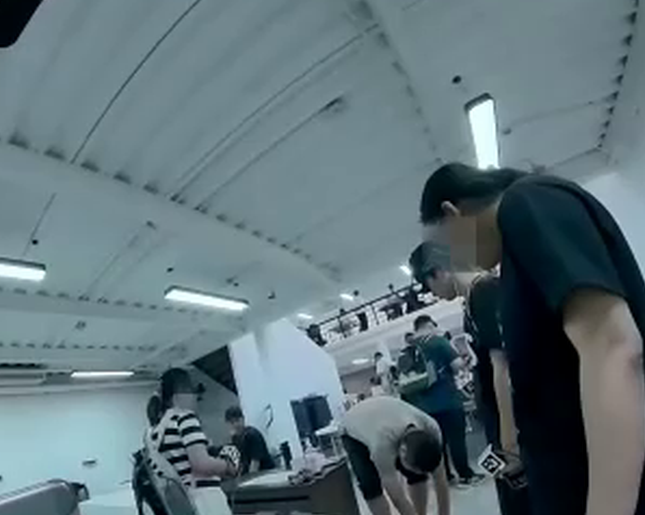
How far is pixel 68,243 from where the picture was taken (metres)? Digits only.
2.38

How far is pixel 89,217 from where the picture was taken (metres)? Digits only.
2.26

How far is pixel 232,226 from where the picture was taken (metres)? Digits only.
3.04

